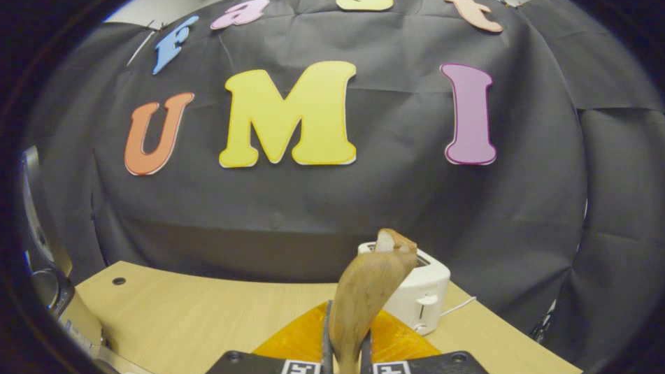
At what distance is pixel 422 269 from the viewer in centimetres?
32.6

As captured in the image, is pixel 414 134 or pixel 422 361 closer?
pixel 422 361

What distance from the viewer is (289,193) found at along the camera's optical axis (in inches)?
21.60

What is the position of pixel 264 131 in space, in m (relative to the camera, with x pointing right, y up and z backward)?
(-0.170, 0.165, -0.554)

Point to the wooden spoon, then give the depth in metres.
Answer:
[363, 296], 0.085 metres

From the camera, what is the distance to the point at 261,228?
549mm

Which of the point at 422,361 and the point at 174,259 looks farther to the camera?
the point at 174,259

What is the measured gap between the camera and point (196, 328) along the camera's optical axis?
305 mm

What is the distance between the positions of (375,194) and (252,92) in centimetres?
45.0

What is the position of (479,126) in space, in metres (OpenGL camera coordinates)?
(0.379, 0.200, -0.504)

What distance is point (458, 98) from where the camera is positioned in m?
0.508

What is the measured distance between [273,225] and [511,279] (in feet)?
2.339

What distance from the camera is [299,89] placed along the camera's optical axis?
1.803 feet

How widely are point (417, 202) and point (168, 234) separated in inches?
28.52

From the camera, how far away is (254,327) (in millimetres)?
343

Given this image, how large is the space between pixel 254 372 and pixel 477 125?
2.180 feet

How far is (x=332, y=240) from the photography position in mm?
550
